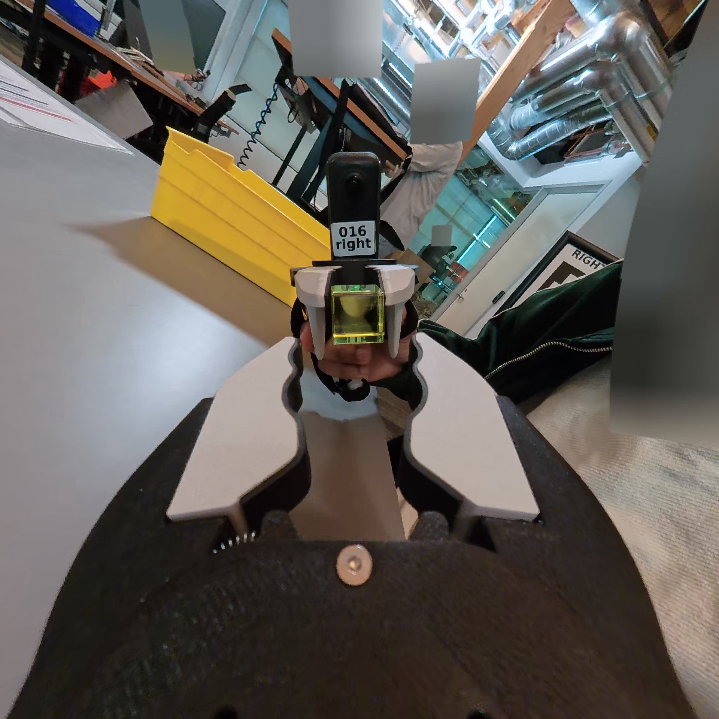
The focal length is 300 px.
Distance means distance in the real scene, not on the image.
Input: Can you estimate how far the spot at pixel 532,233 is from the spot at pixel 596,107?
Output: ~1.13 m
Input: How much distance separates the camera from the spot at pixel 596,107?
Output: ~2.47 m
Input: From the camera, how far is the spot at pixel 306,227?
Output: ~0.56 m
